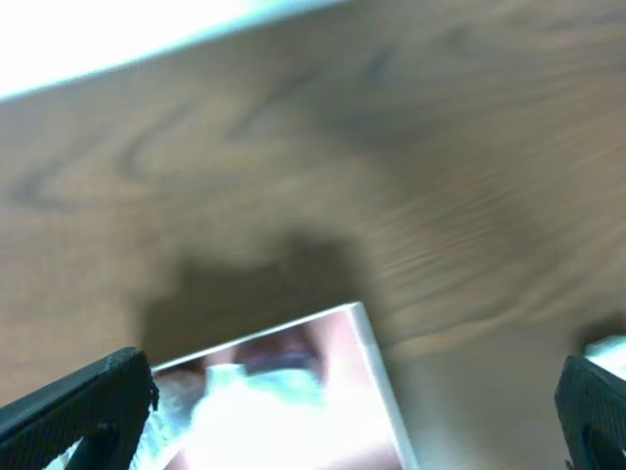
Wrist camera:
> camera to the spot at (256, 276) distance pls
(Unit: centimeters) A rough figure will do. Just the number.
38
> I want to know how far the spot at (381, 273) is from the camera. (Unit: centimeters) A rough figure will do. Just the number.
37
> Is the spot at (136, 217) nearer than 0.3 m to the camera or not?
no
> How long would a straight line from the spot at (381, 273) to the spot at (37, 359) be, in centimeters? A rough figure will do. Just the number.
30
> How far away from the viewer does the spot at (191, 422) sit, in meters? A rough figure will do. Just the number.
0.28
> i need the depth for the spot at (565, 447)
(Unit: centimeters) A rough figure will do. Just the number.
34
